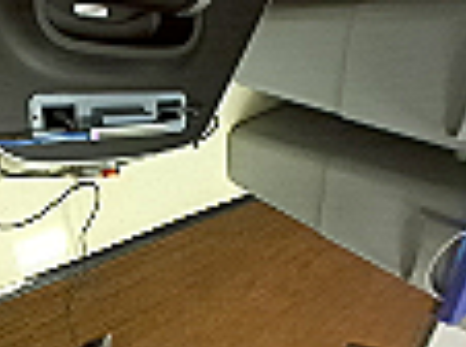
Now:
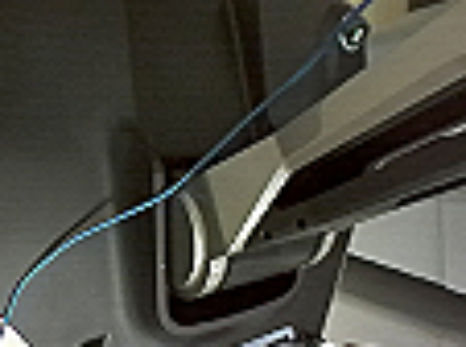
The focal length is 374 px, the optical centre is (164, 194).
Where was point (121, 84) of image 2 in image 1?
out of view
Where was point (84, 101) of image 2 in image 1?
out of view
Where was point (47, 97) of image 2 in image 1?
out of view
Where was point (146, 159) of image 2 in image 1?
out of view
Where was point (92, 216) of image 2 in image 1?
out of view
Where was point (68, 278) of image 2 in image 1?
out of view
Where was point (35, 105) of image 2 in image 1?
out of view
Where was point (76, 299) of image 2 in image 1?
out of view
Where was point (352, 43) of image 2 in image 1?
out of view
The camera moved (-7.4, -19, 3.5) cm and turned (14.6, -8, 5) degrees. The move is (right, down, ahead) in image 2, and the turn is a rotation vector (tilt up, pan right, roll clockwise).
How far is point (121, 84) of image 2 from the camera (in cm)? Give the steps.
Match in image 1: out of view, so can't triangulate
Depth ≈ 37.8 cm
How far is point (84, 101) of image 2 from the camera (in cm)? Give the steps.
Match in image 1: out of view, so can't triangulate
Depth ≈ 36.2 cm
